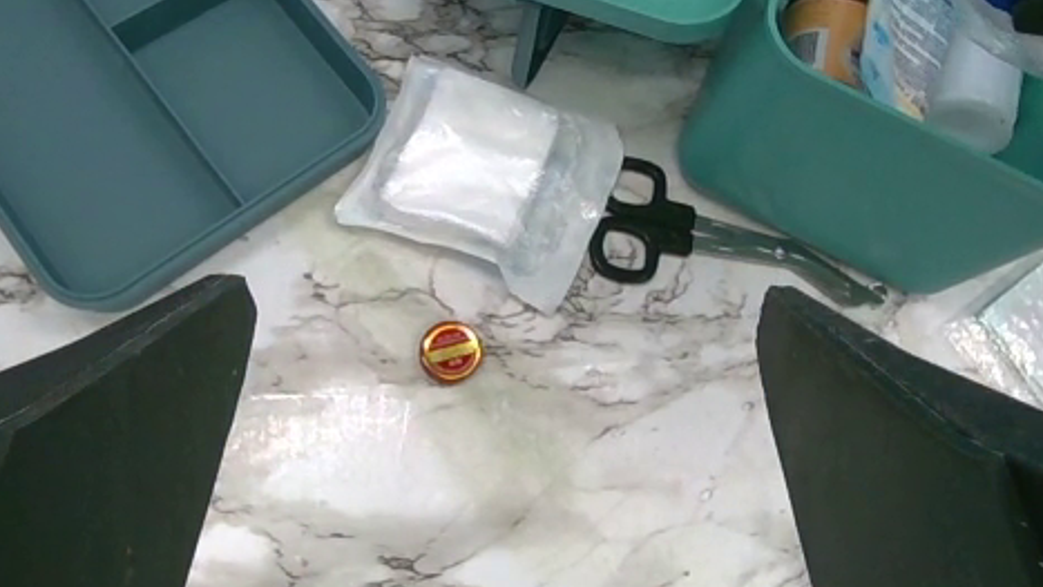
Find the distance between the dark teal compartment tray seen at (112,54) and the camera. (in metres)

about 0.395 metres

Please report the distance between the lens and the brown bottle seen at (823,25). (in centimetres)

about 40.1 centimetres

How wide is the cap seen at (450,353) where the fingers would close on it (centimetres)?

about 2.5 centimetres

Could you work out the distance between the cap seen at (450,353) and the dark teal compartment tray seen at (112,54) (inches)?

about 8.1 inches

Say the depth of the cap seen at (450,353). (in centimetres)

about 36.5 centimetres

